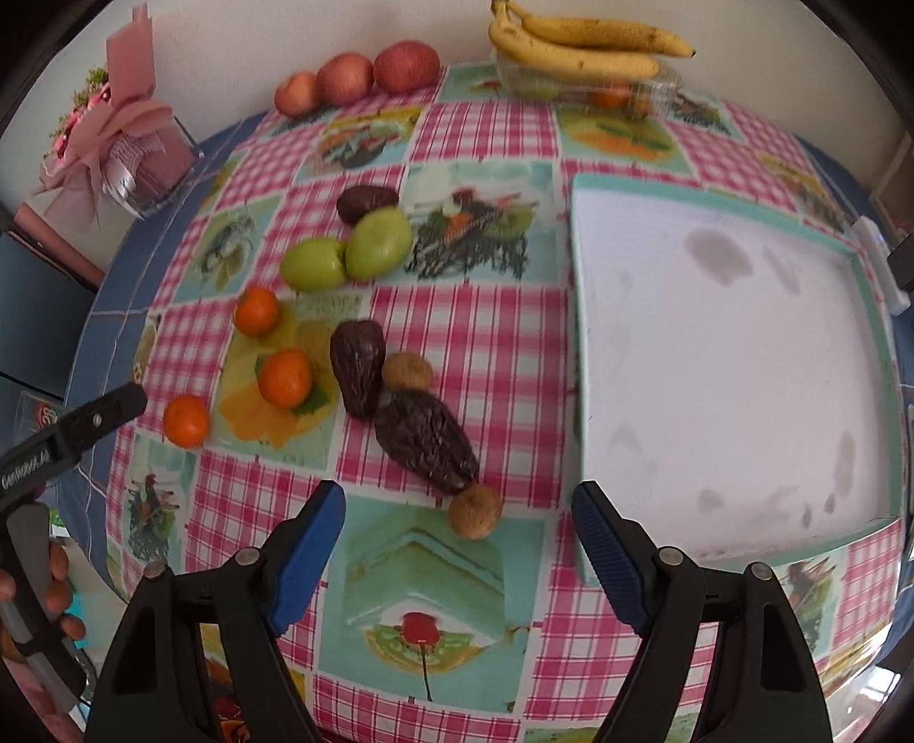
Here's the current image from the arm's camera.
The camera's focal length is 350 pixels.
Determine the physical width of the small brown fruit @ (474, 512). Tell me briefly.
Side to side, the width of the small brown fruit @ (474, 512) is about 0.024 meters.
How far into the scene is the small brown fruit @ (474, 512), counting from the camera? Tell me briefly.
From where the picture was taken, the small brown fruit @ (474, 512) is about 0.153 meters away.
